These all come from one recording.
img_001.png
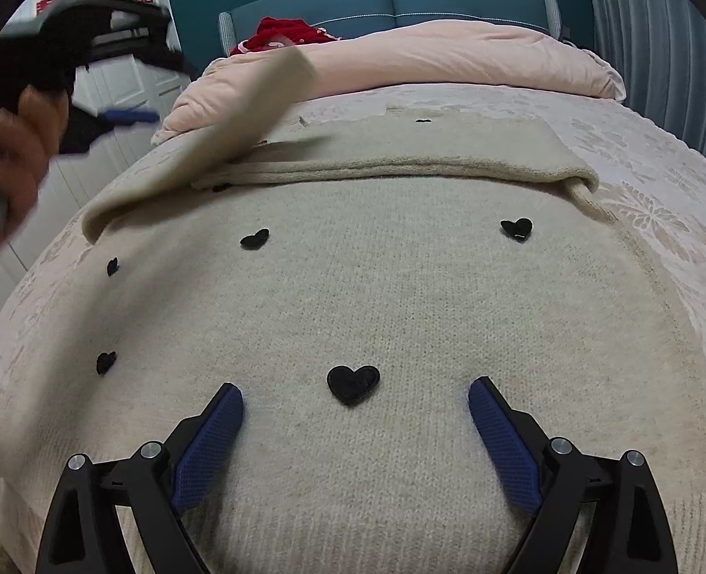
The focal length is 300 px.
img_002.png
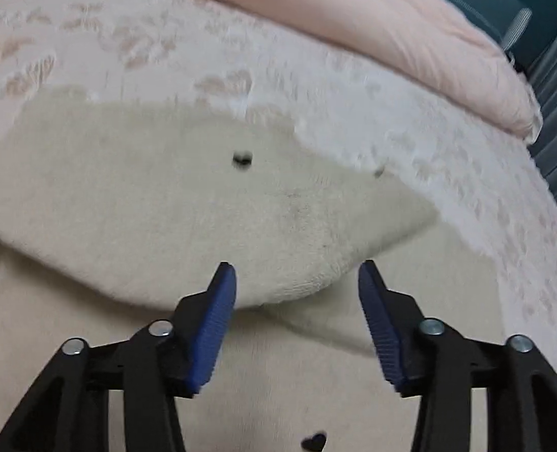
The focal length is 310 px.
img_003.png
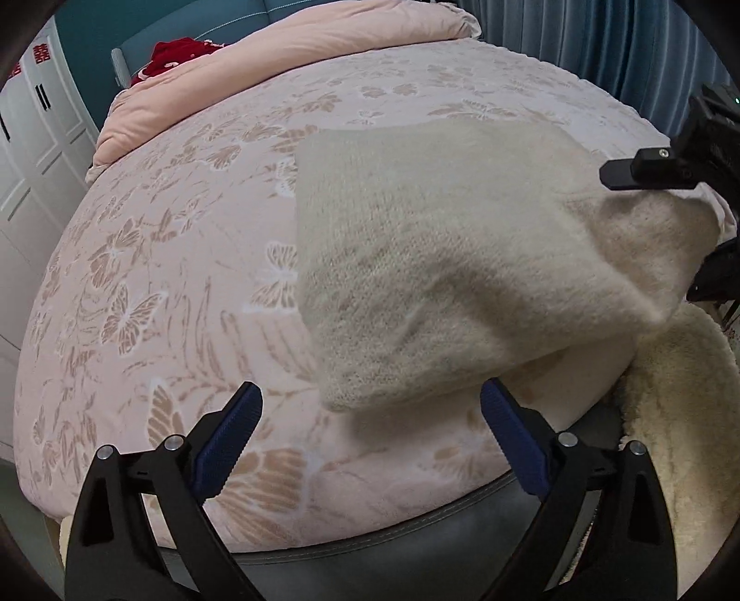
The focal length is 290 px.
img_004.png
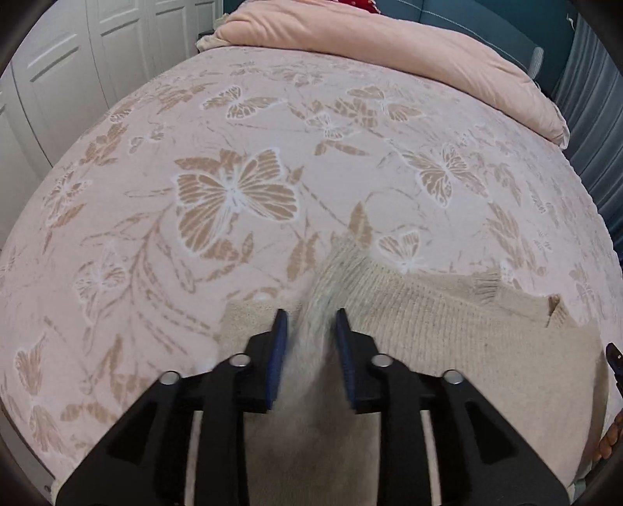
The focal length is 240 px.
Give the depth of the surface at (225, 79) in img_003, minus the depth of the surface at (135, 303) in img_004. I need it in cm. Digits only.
46.9
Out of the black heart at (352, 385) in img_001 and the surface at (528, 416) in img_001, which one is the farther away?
black heart at (352, 385) in img_001
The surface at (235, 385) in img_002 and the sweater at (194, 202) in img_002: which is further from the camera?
sweater at (194, 202) in img_002
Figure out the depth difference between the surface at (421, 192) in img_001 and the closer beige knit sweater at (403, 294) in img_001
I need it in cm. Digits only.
6.6
